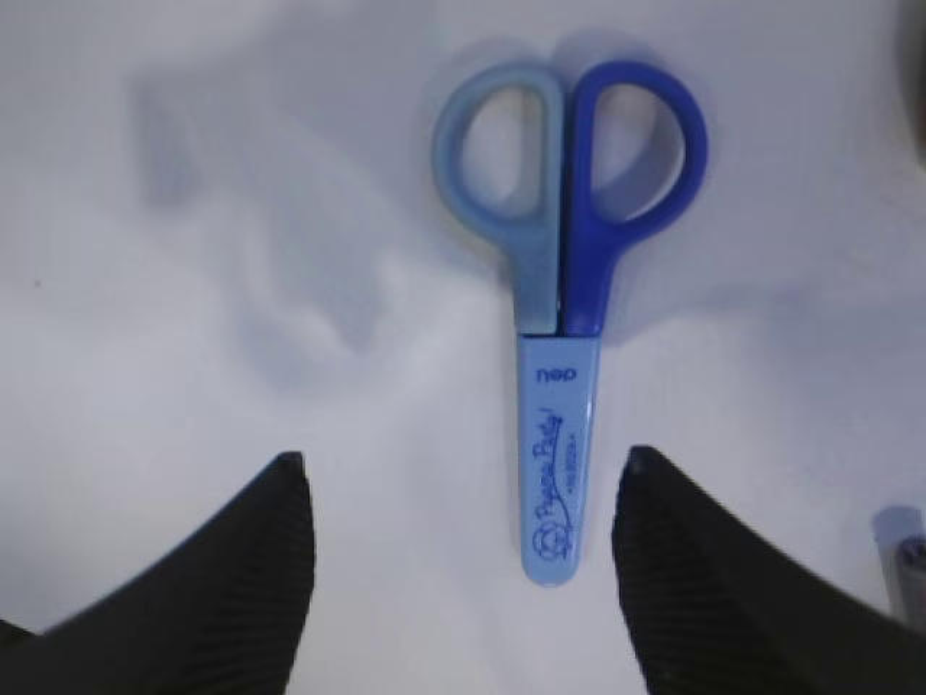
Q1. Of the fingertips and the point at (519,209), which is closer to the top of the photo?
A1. the point at (519,209)

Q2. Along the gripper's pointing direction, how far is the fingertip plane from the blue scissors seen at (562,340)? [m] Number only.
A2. 0.036

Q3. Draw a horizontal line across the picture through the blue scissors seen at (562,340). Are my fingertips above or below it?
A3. below

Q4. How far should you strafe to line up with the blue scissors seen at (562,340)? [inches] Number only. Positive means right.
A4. +0.9

